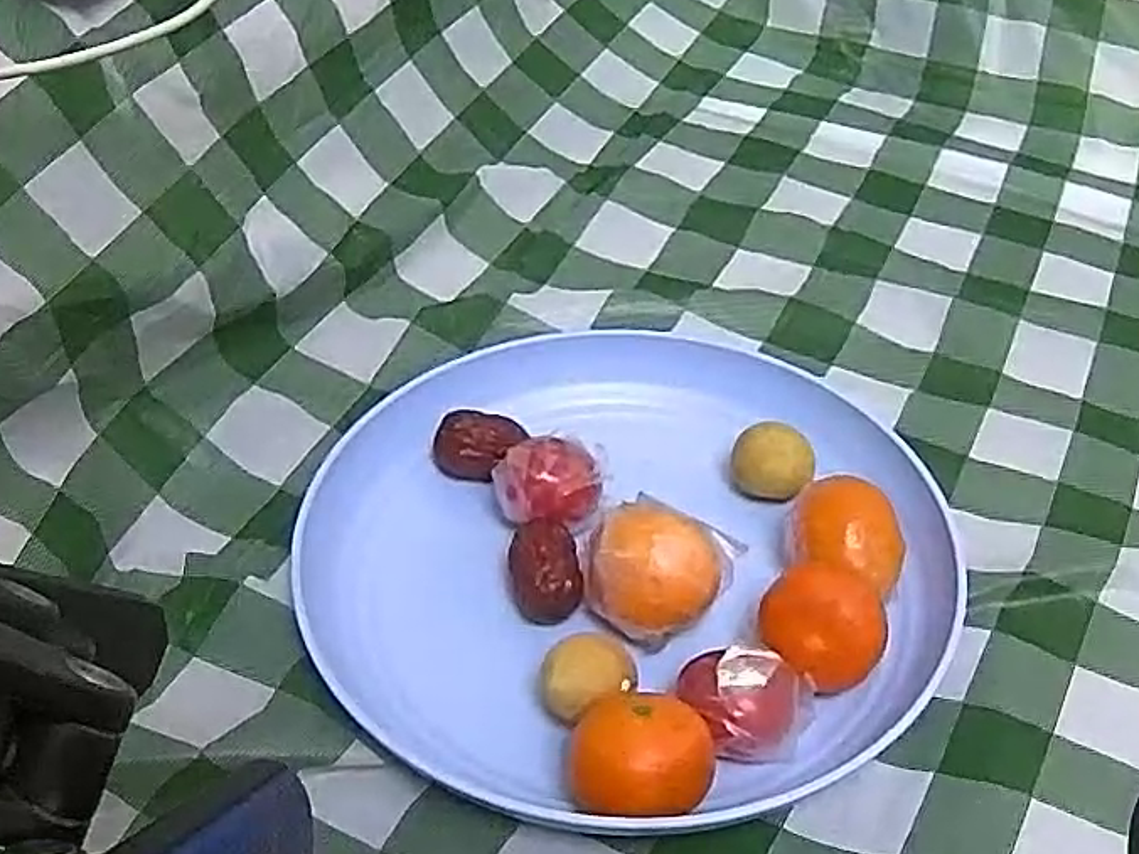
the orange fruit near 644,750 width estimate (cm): 4
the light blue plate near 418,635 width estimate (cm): 20
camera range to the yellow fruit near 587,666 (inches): 13
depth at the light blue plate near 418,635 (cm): 37
